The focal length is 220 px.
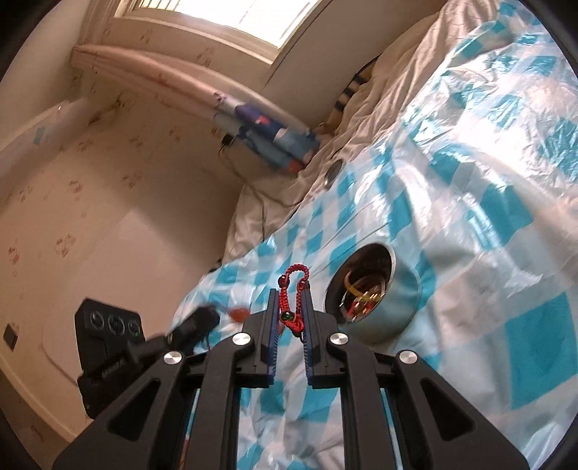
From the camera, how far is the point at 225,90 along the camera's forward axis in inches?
30.59

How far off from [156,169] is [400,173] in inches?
50.55

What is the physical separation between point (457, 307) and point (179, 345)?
8.14 inches

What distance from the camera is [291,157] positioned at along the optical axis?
0.86 metres

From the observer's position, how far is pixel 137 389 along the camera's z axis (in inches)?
1.85

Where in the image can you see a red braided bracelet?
(291, 289)

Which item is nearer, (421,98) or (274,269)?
(421,98)

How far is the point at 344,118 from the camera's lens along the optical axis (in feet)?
2.36

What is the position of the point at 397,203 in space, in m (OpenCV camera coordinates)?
(0.149, -0.054, 0.281)

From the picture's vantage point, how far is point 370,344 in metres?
0.20

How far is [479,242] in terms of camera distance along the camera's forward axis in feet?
0.41

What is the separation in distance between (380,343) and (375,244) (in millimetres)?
103

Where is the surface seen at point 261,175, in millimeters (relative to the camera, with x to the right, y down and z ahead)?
(-134, -303, 980)

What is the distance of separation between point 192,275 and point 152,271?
7.45 inches

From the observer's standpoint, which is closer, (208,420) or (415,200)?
(208,420)

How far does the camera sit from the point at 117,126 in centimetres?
105.2

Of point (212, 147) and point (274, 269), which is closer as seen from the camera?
point (274, 269)

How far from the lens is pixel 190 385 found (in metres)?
0.06
